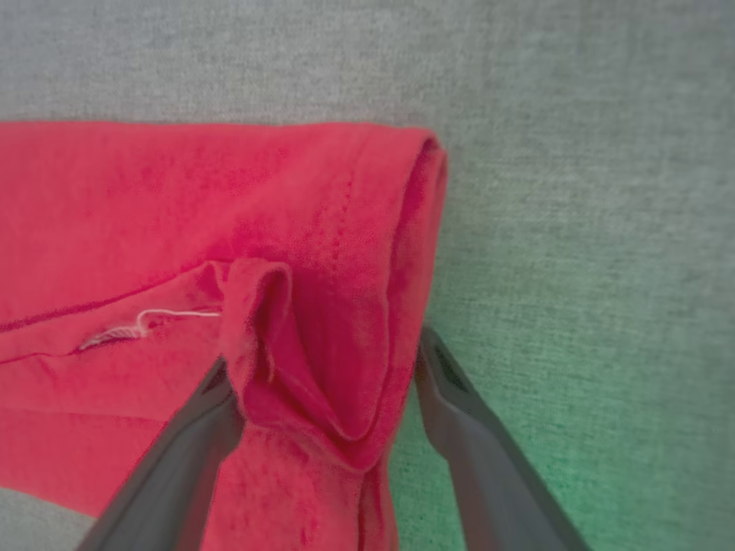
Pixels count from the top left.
What is the depth value of point (515,464), in m? Round it. Just the number. 0.07
distance camera point (706,486)
Use m. Round it. Just the number. 0.09
Estimate depth: point (384,278). Use m. Round it. Just the number. 0.08
I'd like the distance from the camera to point (412,73). Use m. Round it. Just the number. 0.10
Is point (728,132) in excess of 0.06 metres from the lens? Yes or no? yes
Say how far point (515,464) is from point (289,331). Use m. Round it. Just the number. 0.05
